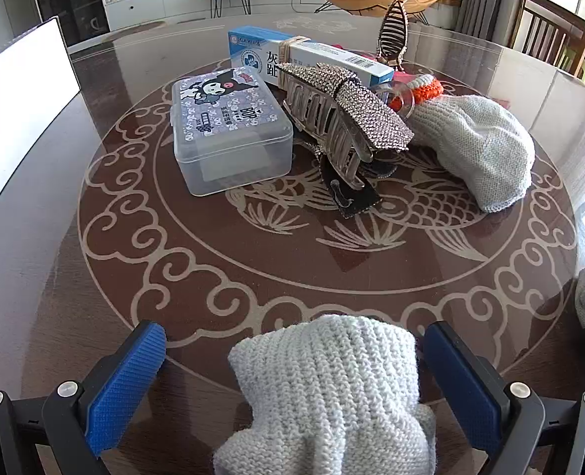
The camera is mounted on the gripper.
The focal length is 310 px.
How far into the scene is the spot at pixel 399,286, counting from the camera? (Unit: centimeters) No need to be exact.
13 centimeters.
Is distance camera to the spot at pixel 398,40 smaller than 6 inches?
No.
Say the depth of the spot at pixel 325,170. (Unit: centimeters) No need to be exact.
16 centimeters.
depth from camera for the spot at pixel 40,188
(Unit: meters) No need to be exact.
0.18 meters.
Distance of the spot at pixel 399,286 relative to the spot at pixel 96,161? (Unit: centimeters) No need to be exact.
22 centimeters.
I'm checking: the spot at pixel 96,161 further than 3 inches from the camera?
Yes.
